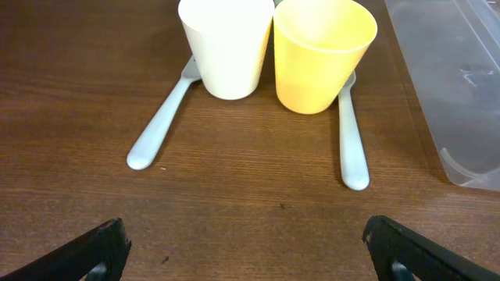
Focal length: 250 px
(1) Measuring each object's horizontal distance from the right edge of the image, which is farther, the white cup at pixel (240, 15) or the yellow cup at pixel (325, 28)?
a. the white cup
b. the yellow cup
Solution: a.
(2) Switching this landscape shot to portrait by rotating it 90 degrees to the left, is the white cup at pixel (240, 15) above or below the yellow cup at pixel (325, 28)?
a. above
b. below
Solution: b.
